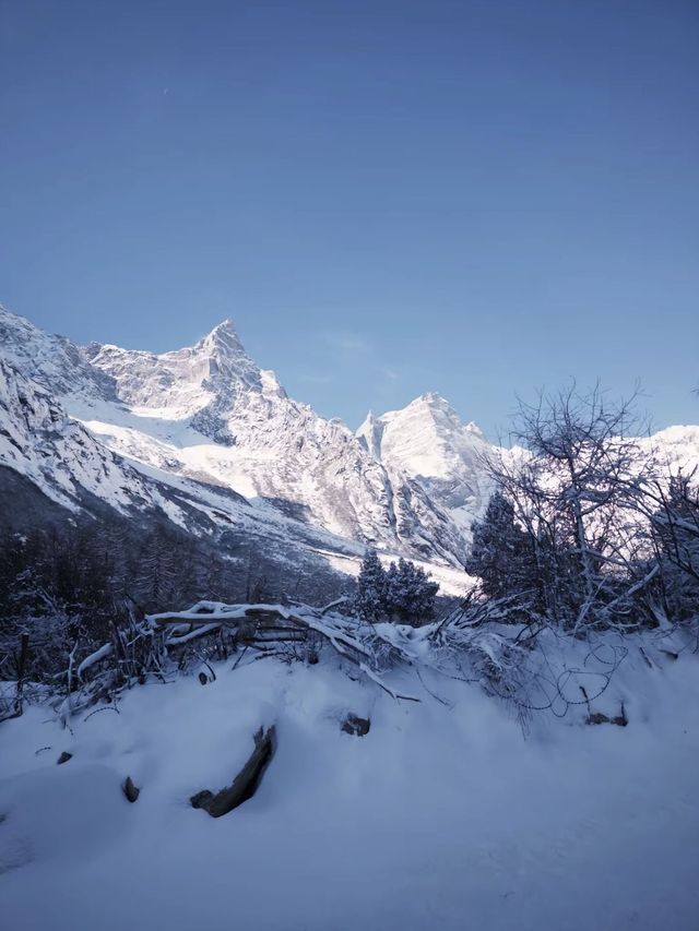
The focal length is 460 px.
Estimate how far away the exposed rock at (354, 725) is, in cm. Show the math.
Edge pixels: (341, 721), (370, 730)
Actual size ≈ 24.2 cm
Apparent size = √((370 − 341)² + (730 − 721)²) = 30 px
Depth = focal length × actual size / apparent size = 460 × 24.2 / 30 = 371.1 cm
